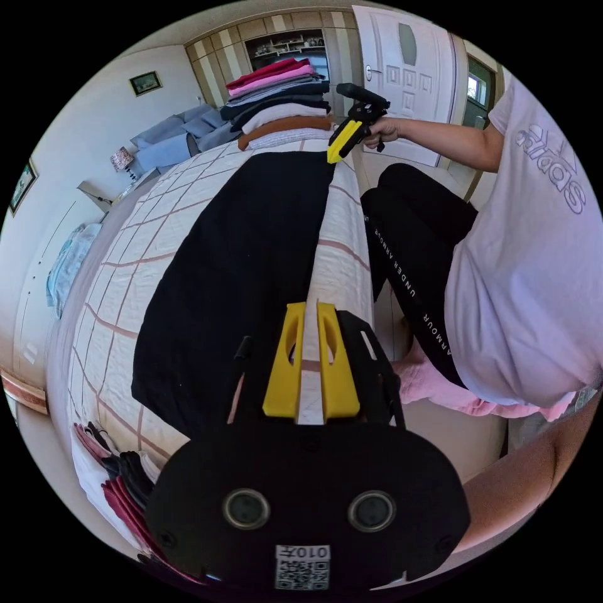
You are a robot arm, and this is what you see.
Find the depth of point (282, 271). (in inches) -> about 10.1 in
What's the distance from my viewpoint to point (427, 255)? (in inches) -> about 12.2 in
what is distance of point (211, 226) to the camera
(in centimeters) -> about 29.7 cm
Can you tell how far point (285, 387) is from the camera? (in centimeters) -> about 7.0 cm
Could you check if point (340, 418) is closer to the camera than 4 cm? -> no
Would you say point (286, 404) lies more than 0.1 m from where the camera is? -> no
